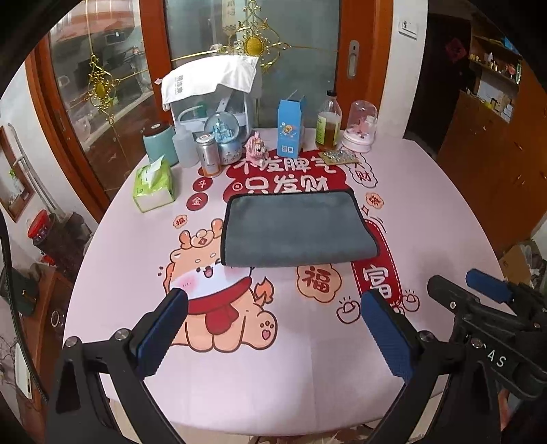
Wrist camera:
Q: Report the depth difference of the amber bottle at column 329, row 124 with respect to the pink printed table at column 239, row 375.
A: ~29cm
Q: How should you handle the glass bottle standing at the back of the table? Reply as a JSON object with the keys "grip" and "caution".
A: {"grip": "Close gently around the body of the bottle and keep it upright", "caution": "It may break if squeezed or dropped, and other items stand close beside it"}
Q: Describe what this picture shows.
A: Dark gripper arms reach over a pink table printed with a cartoon animal and Chinese characters, with a dark grey mat in the middle and assorted containers and ornaments along the back, in front of wood-framed glass doors.
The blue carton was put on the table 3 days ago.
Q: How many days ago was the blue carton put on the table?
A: 3 days ago
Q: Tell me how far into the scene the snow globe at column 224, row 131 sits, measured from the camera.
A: ~52cm
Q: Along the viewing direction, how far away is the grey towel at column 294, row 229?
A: ~41cm
